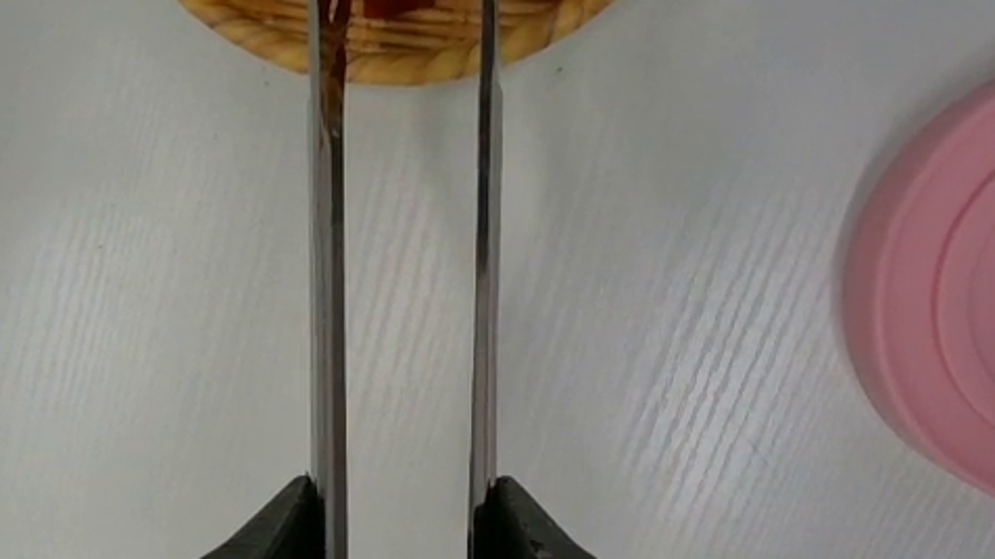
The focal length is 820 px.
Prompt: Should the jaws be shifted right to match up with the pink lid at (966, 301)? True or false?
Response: True

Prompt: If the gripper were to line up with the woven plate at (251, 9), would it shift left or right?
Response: left

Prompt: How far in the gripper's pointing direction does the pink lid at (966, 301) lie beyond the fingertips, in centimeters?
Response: 7.0

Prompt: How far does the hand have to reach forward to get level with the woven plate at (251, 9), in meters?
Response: 0.140

